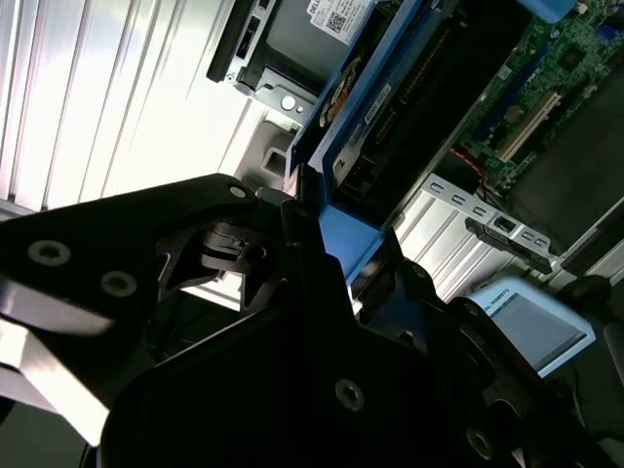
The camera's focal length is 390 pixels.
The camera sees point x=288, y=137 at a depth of 44.4 centimeters.
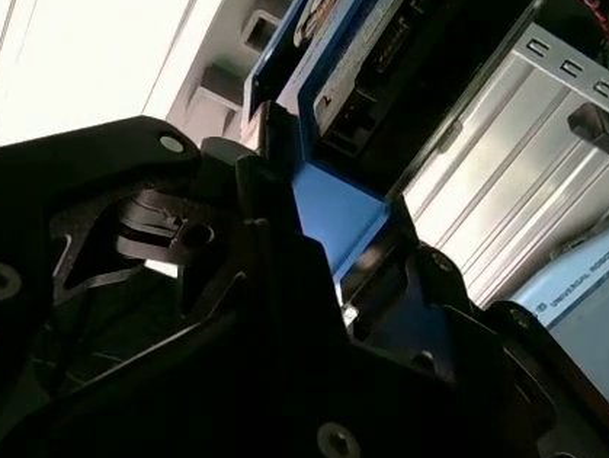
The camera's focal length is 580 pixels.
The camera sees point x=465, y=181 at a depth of 52.0 centimeters.
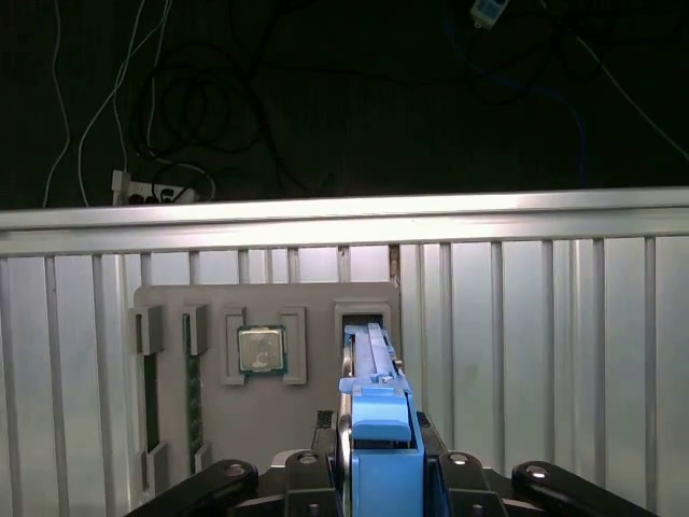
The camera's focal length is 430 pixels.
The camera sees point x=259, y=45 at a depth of 116.1 centimeters.
